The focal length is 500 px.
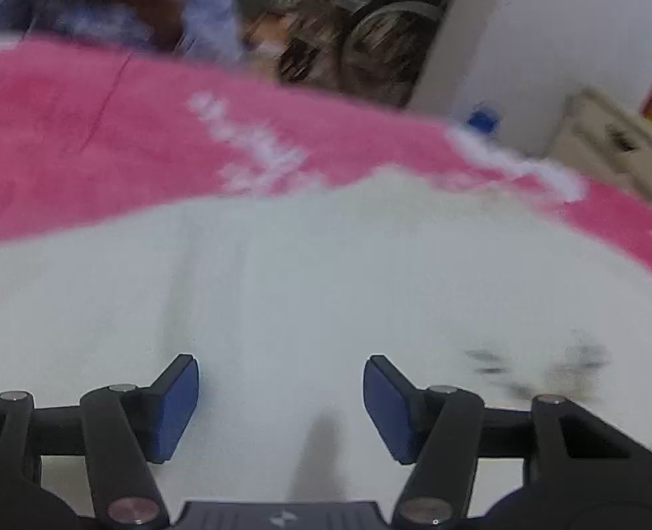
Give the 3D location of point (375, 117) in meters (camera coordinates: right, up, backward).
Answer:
(0.049, 0.141, -0.463)

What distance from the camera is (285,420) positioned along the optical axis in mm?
178

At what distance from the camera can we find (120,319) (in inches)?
7.01

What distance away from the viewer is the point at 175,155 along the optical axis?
0.28 meters

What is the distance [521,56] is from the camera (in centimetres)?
145.4

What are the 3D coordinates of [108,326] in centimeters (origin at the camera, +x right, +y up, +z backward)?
(-8.1, -2.4, -17.3)

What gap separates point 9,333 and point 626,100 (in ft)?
6.42

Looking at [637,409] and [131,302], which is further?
[637,409]

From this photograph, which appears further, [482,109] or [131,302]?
[482,109]

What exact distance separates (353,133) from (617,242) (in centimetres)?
35.7

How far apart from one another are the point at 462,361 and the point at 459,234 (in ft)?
0.38

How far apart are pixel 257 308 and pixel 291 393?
0.04 m

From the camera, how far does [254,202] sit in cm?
27.1

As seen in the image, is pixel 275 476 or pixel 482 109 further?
pixel 482 109

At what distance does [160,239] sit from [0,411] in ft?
0.47

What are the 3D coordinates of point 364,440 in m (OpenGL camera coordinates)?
(0.016, -0.068, -0.185)

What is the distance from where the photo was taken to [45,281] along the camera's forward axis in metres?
0.17

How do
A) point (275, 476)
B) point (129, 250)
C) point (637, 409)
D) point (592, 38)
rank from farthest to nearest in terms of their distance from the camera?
point (592, 38) > point (637, 409) > point (129, 250) > point (275, 476)

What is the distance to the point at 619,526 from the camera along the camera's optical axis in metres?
0.05

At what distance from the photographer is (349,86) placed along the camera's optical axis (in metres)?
1.95

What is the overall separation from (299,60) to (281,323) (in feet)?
6.38

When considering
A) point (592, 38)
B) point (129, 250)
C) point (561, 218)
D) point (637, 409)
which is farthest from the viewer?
point (592, 38)

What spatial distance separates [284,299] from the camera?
0.23m
